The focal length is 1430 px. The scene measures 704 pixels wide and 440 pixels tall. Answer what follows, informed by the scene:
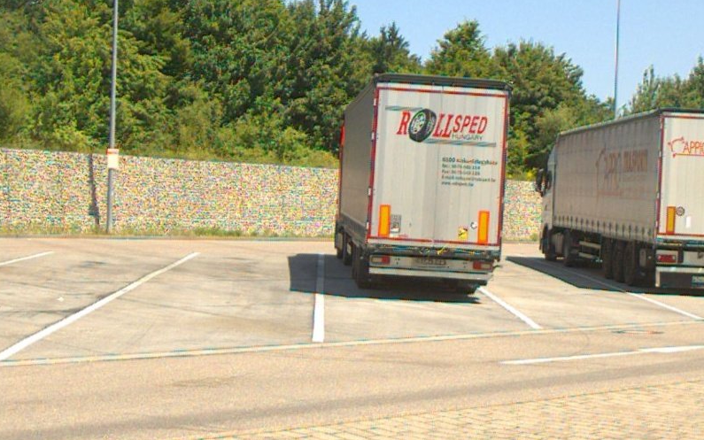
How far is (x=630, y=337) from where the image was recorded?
2033 centimetres

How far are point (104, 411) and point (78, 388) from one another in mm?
1747

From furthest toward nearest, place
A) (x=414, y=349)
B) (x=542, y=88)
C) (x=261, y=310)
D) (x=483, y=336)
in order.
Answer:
1. (x=542, y=88)
2. (x=261, y=310)
3. (x=483, y=336)
4. (x=414, y=349)

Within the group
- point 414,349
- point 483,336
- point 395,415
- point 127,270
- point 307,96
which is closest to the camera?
point 395,415

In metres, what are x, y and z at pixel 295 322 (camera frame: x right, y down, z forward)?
(-0.84, 1.46, 21.29)

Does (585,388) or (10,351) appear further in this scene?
(10,351)

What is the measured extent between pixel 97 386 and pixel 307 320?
28.6 feet

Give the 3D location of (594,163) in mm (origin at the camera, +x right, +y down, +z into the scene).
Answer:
(6670, -1489, 39330)

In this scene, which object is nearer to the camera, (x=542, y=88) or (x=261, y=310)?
(x=261, y=310)

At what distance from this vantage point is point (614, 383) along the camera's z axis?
13843mm

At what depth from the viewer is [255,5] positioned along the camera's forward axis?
58.8m

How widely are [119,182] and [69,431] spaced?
39604mm

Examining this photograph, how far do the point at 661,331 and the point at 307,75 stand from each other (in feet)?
129

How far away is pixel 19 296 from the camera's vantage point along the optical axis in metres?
23.4

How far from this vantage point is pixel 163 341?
18.1 metres

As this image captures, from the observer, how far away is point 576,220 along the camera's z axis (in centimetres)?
4159

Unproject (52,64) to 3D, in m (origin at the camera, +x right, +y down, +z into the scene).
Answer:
(-10.76, -5.35, 51.44)

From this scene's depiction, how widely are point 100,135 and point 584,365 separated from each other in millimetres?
38205

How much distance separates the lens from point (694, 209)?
3216 centimetres

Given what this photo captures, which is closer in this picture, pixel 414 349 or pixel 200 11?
pixel 414 349

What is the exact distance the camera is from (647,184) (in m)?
33.1

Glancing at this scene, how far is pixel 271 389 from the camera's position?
1298cm

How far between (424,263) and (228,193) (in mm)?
26354
